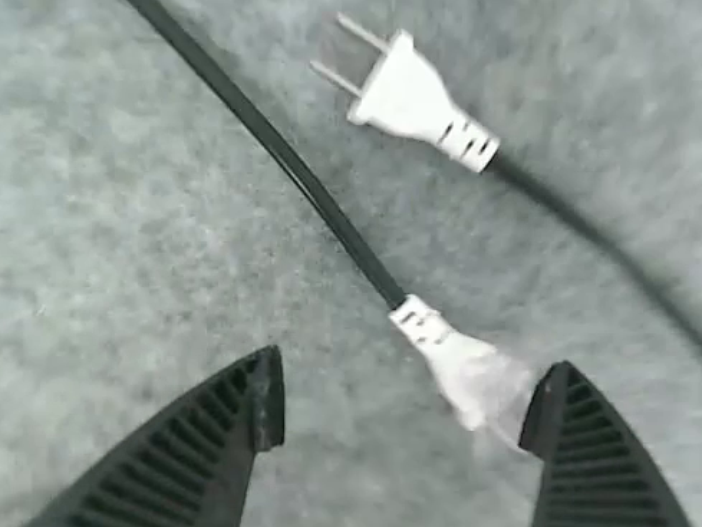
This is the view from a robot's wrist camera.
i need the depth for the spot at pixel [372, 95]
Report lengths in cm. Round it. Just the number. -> 17
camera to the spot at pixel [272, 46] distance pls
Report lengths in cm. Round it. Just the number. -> 18
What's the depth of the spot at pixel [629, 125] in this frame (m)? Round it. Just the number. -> 0.19
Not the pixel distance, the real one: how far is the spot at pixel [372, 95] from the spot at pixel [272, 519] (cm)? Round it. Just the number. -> 13
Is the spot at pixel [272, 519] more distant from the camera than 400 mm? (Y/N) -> N.
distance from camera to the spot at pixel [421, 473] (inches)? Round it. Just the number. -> 8
